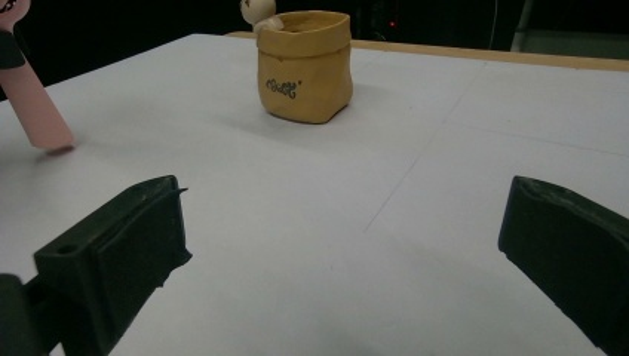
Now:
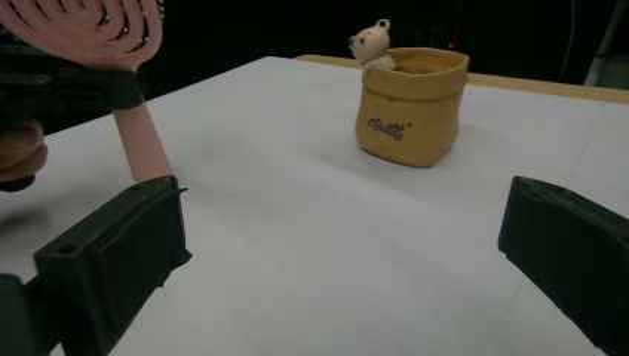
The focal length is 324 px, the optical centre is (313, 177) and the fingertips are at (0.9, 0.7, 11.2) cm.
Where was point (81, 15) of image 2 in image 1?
out of view
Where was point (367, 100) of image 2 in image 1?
[262, 62]
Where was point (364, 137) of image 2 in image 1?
[265, 99]
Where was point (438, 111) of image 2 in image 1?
[323, 68]
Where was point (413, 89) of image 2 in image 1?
[296, 47]
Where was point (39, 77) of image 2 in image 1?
out of view
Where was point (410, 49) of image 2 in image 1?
[303, 13]
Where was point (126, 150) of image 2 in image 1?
[18, 114]
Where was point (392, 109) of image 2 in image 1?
[283, 68]
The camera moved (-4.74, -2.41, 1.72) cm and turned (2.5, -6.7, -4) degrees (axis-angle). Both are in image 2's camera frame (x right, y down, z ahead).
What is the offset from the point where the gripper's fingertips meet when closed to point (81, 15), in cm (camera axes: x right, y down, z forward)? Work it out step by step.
In image 1: out of view, so can't triangulate
Depth by eye ≈ 15.7 cm
Right of the camera ≈ -11.4 cm
Down from the camera ≈ -8.0 cm
From the fingertips = (right, down, depth) − fingertips = (-11.4, -8.0, 15.7) − (0.9, 0.7, 11.2) = (-12.3, -8.7, 4.5) cm
Is that point where the fingertips would close? no
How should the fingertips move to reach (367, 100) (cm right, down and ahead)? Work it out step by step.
In image 1: (262, 62)
Lens distortion: small
Corrected for the turn = (262, 62) rotated by (-2.5, 6.7, 4) degrees = (308, 77)
Parallax in x = 308 − 367 = -59 px
Pixels from centre = 308 − 313 = -5 px
Depth = (focal length × move right − pixels from centre × move ahead) / parallax = (324 × (-4.74) − (-5) × 1.72) / (-59) = (-1535.76 − (-8.6)) / (-59) = -1527.16 / (-59) = 25.9 cm
Right of the camera = (x − centre x) × depth / focal length = (367 − 313) × 25.9 / 324 = 4.3 cm
Down from the camera = (y − centre y) × depth / focal length = (100 − 177) × 25.9 / 324 = -6.2 cm
From the fingertips = (right, down, depth) − fingertips = (4.3, -6.2, 25.9) − (0.9, 0.7, 11.2) = (3.4, -6.9, 14.7) cm
Is that point where the fingertips would close? no
